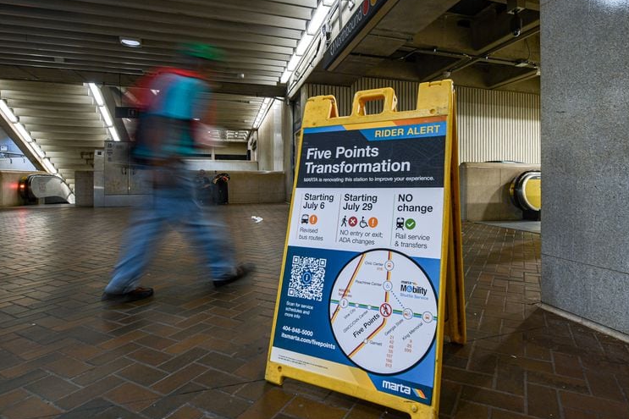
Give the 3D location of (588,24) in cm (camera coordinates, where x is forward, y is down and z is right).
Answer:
(244, -123, 182)

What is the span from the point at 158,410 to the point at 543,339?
2230mm

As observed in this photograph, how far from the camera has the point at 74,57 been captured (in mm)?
11465

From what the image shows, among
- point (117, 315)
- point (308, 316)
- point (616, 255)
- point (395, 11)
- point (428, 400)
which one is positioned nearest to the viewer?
point (428, 400)

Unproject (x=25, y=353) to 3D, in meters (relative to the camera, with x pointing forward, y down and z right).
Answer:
(2.09, 0.84, -1.68)

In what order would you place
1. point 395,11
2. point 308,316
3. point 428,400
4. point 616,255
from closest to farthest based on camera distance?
point 428,400 < point 308,316 < point 616,255 < point 395,11

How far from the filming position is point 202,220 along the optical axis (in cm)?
317

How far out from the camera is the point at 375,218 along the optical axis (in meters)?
1.65

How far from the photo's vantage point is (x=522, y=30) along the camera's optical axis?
902cm

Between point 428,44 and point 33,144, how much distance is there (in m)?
17.9

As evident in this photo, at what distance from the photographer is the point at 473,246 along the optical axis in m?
5.44

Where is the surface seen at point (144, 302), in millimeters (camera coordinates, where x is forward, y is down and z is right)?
(2994, 773, -1413)

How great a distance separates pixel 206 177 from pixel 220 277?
1123 cm

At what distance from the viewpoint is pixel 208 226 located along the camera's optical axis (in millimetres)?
3196

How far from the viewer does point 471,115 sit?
579 inches

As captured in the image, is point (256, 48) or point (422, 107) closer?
point (422, 107)

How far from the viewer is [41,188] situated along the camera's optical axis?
48.0 feet

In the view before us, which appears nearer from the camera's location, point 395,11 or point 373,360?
point 373,360

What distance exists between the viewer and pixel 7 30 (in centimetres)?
949

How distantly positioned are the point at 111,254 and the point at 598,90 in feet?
17.9

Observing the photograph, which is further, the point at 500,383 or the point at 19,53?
the point at 19,53

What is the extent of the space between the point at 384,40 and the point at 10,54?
11565mm

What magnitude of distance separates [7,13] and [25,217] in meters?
5.01
